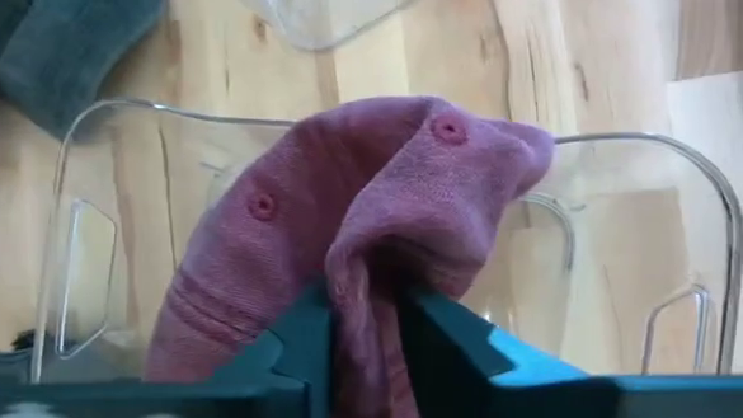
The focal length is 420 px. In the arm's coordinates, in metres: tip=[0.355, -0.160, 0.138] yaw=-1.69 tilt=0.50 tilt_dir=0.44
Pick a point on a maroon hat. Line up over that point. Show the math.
Maroon hat: at (366, 205)
Spot straight below the gripper: (375, 299)
Gap right in the picture ~ 0.000 m
Gap up in the picture ~ 0.023 m
Picture right, in the arm's axes = (cos(yaw), sin(yaw)) = (cos(-1.69), sin(-1.69)) = (-0.119, -0.993)
Picture up, in the arm's axes = (-sin(yaw), cos(yaw)) = (0.993, -0.119)
Move = gap right * picture right + gap up * picture up = 0.000 * (-0.119, -0.993) + 0.023 * (0.993, -0.119) = (0.023, -0.003) m
Target = tip + move = (0.355, -0.160) + (0.023, -0.003) = (0.378, -0.163) m
Length of the move = sqrt(0.023**2 + (-0.003)**2) = 0.023 m
Lined up before the move (within 0.02 m)? 0.023 >= 0.02, so no
